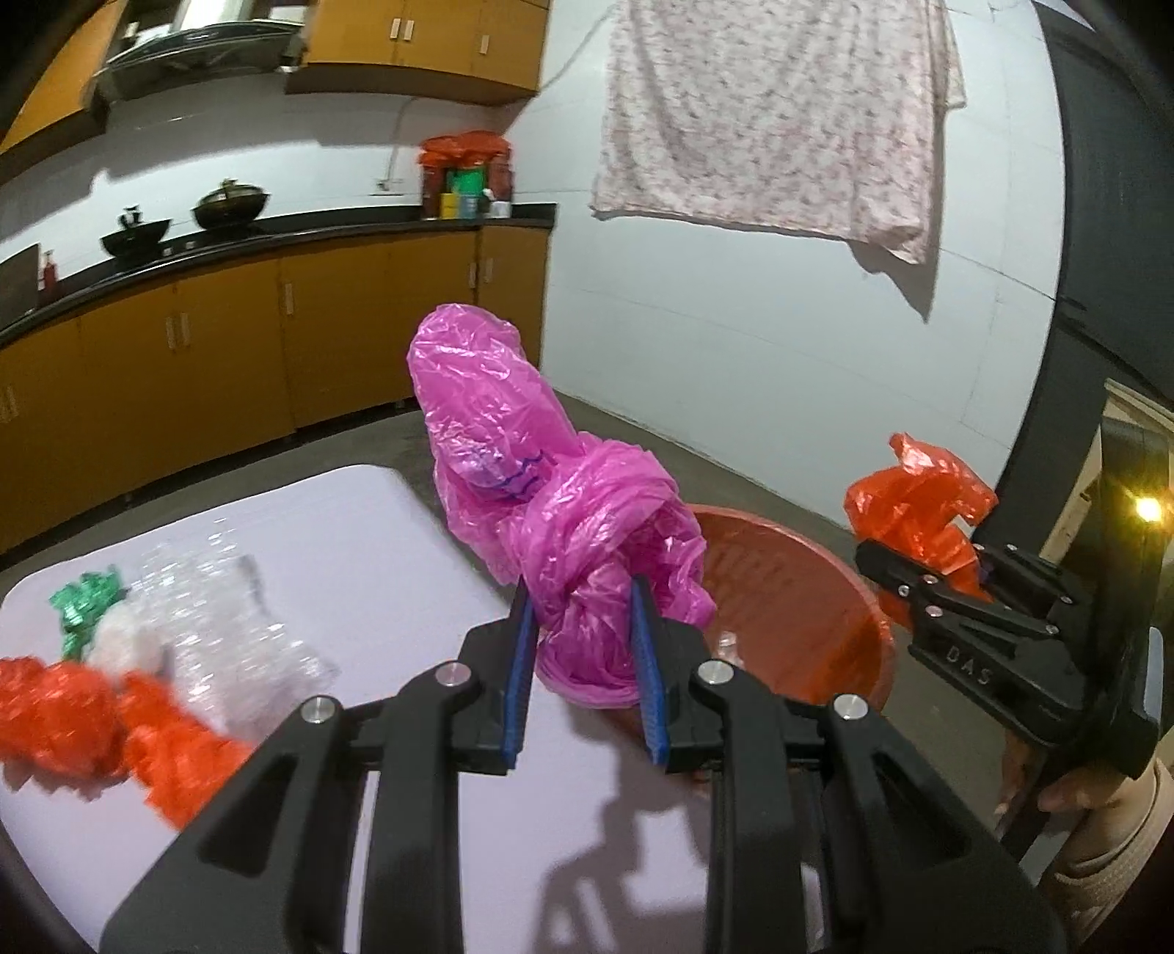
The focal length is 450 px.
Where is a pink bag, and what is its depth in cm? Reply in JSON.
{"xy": [556, 508], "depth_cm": 11.4}
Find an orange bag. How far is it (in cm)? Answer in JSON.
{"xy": [907, 508], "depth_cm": 16.4}
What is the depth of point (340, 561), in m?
0.313
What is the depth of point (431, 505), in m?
1.223
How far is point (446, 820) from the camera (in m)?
0.046
